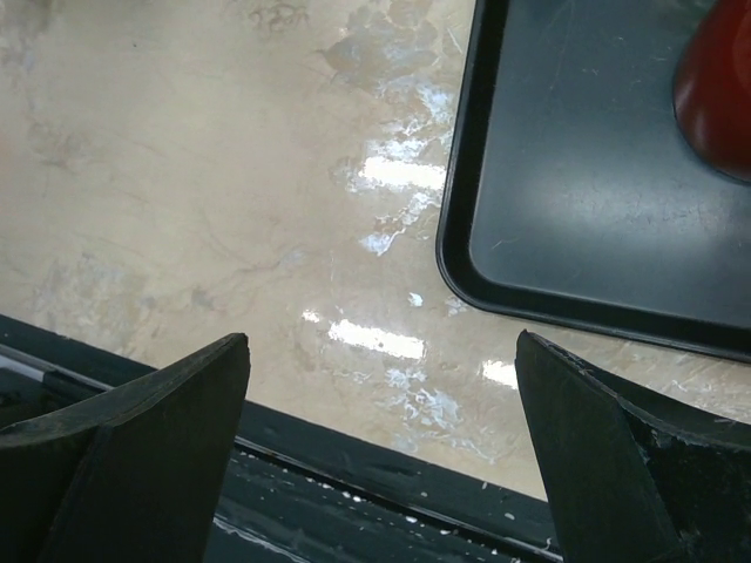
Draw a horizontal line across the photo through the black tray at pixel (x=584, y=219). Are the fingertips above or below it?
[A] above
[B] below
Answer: B
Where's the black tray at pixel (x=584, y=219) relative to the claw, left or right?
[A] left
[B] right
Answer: B
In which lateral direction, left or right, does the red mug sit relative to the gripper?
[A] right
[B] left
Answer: A
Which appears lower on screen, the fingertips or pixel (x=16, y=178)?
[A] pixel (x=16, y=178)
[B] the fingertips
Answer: B
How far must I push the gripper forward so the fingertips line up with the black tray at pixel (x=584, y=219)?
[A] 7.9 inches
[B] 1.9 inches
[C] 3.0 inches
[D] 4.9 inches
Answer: D
